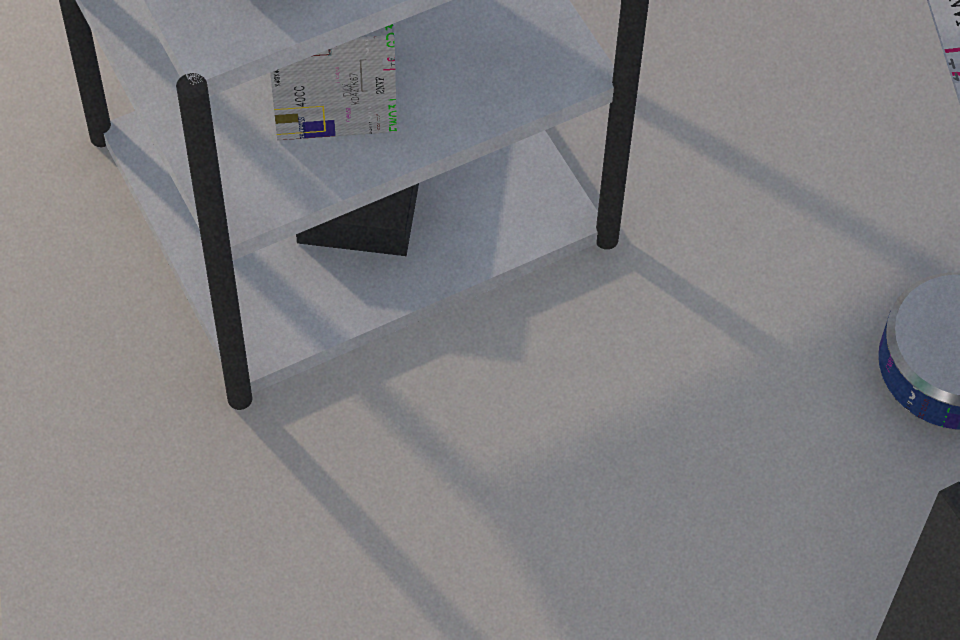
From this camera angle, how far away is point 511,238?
129.2 cm

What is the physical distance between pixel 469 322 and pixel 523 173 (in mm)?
99

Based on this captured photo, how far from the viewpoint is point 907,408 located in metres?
1.247

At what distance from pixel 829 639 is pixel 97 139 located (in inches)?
20.01

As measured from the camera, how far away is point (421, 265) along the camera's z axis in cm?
128.1

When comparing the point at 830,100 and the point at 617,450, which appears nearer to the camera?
the point at 617,450

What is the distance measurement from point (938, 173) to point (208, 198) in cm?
47.9

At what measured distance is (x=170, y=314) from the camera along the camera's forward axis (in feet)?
4.190

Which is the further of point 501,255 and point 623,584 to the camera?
point 501,255

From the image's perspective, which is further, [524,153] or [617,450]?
[524,153]

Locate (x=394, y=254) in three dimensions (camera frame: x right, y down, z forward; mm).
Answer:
(-48, -37, 1283)

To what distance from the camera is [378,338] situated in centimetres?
127.1

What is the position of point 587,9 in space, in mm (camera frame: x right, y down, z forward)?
(66, -190, 1393)

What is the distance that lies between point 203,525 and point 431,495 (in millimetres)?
123

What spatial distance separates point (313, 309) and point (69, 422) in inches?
5.79

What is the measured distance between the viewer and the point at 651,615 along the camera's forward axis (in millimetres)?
1189

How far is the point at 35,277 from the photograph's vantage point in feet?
4.226

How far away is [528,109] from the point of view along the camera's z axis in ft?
3.835

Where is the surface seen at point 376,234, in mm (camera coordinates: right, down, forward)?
(-58, -48, 1268)

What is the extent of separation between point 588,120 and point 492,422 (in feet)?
0.694

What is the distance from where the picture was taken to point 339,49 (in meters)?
1.096
